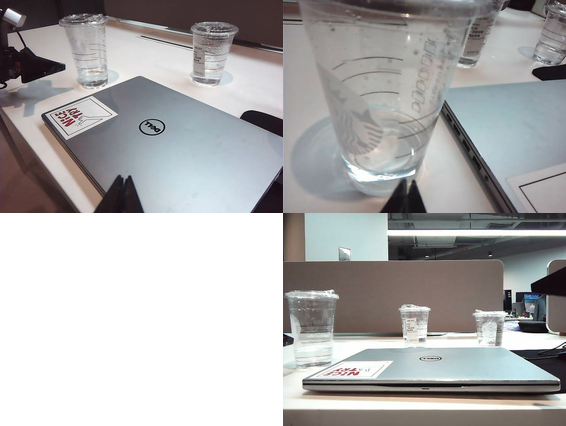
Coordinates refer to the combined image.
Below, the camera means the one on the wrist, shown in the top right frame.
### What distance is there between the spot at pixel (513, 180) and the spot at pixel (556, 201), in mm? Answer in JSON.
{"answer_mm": 35}

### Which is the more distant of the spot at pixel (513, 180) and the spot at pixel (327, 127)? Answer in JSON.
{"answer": "spot at pixel (327, 127)"}

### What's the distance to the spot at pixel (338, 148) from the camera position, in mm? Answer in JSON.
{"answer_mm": 187}

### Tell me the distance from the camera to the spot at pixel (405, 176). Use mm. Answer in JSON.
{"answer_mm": 170}

